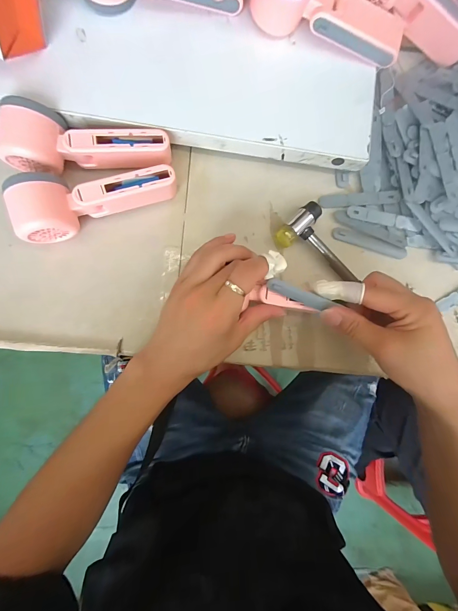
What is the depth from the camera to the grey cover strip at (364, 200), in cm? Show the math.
Edge pixels: (318, 201), (400, 197)
Real span across the view ≈ 10.0 cm
Span in the image = √((400 - 318)² + (201 - 197)²) = 82 px
Focal length ≈ 280 px
Distance = focal length × real span / span in the image = 280 × 10.0 / 82 = 34.1 cm
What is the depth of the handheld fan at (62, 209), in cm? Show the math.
Edge pixels: (4, 201), (176, 191)
Real span across the view ≈ 18.1 cm
Span in the image = √((176 - 4)² + (201 - 191)²) = 172 px
Distance = focal length × real span / span in the image = 280 × 18.1 / 172 = 29.5 cm
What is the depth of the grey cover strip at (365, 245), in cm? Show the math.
Edge pixels: (332, 230), (406, 255)
Real span across the view ≈ 9.6 cm
Span in the image = √((406 - 332)² + (255 - 230)²) = 78 px
Distance = focal length × real span / span in the image = 280 × 9.6 / 78 = 34.5 cm
